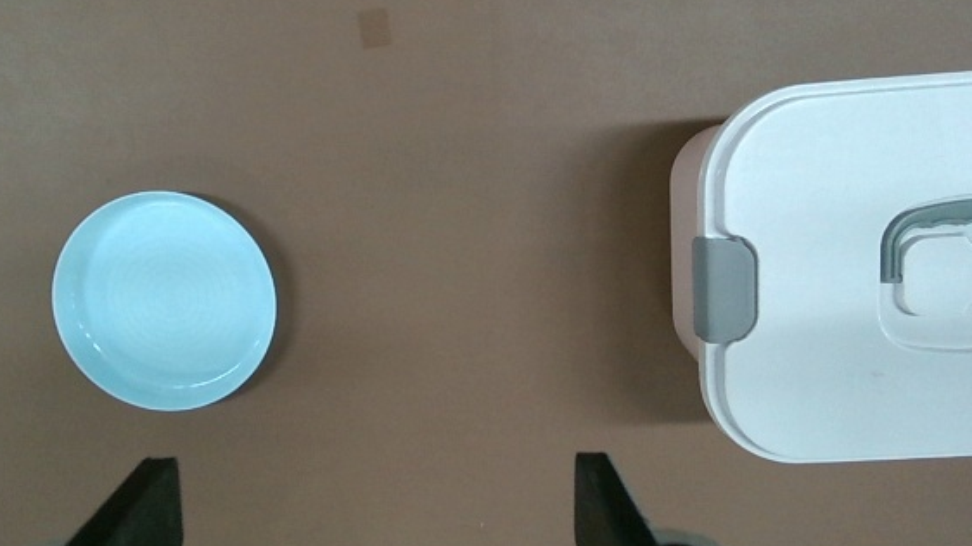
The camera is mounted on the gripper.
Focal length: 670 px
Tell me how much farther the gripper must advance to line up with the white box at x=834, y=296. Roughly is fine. About 238 millimetres.
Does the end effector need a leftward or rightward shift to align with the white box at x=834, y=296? Right.
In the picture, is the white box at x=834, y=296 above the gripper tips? Yes.
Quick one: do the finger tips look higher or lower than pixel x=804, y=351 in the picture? Lower.
